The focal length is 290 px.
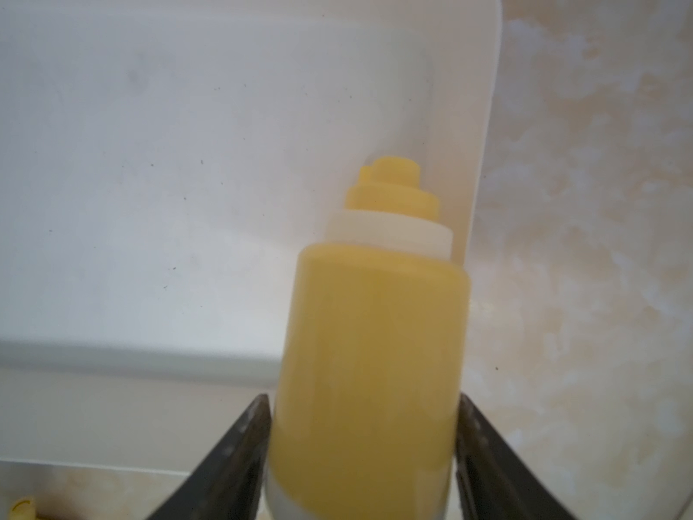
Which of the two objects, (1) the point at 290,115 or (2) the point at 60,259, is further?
(2) the point at 60,259

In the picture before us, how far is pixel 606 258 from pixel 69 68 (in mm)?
257

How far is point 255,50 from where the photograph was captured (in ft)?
0.401

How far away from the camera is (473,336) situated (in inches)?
5.88

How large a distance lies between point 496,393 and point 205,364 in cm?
15.9

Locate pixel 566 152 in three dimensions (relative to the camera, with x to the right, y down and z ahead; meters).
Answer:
(0.099, -0.045, 0.124)

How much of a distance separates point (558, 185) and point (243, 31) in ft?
0.496

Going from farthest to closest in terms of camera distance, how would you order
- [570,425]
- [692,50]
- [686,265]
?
[570,425] > [686,265] > [692,50]

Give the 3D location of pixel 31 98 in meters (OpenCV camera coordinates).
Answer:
(-0.140, -0.067, 0.135)

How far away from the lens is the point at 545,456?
165mm

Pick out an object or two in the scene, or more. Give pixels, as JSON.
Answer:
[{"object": "mustard bottle", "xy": [373, 360]}]

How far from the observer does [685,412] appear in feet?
0.496

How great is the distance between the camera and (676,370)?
14.6 centimetres

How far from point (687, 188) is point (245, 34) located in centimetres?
20.6

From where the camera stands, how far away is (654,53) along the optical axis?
11.2 centimetres

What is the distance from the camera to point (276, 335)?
155 mm

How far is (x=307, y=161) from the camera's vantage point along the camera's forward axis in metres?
0.132

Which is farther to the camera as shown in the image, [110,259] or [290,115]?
[110,259]
